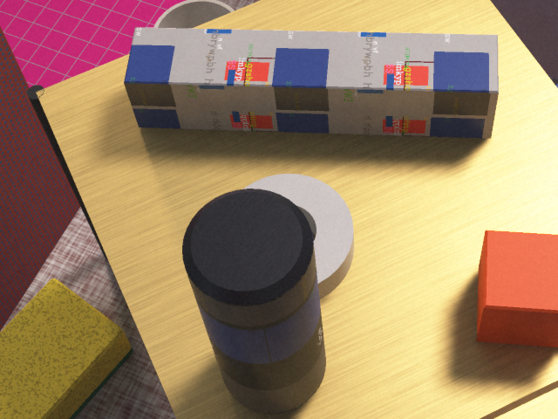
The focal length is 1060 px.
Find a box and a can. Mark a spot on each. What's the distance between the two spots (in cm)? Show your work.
Box: at (314, 81), depth: about 57.1 cm
Can: at (258, 297), depth: about 41.3 cm
Offset in the image plane: about 10.6 cm
Depth offset = 57.1 - 41.3 = 15.8 cm
Distance = sqrt(offset in the image plane^2 + depth offset^2) = sqrt(10.6^2 + 15.8^2) = 19.0 cm
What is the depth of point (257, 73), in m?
0.577
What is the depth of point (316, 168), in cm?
59.6
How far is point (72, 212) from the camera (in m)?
1.597
